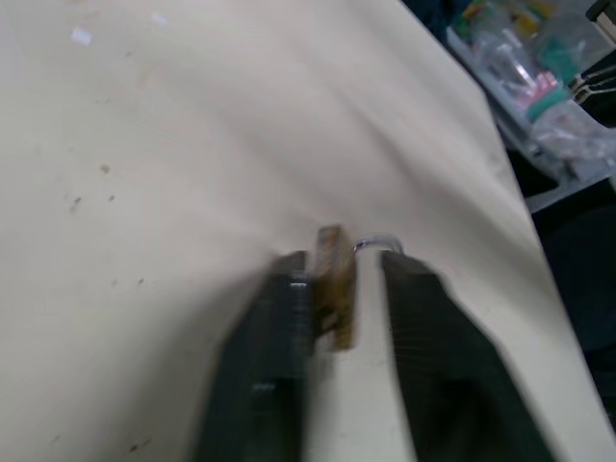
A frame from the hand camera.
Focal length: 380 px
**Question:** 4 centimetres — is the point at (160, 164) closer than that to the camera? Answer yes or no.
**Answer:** No

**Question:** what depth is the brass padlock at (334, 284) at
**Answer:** 8.9 centimetres

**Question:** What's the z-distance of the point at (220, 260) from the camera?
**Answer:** 9.7 centimetres

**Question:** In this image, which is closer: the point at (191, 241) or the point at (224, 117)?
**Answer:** The point at (191, 241)

